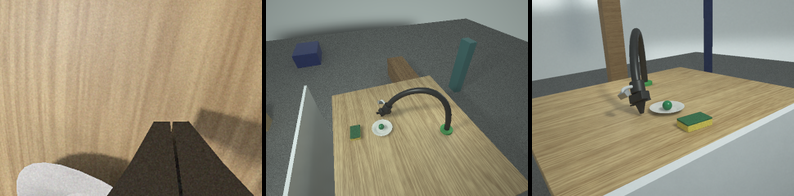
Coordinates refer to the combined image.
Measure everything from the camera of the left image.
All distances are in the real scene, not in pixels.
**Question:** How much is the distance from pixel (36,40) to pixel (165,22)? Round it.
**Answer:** 3 inches

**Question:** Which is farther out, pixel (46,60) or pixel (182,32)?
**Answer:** pixel (46,60)

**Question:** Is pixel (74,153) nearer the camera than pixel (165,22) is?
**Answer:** nope

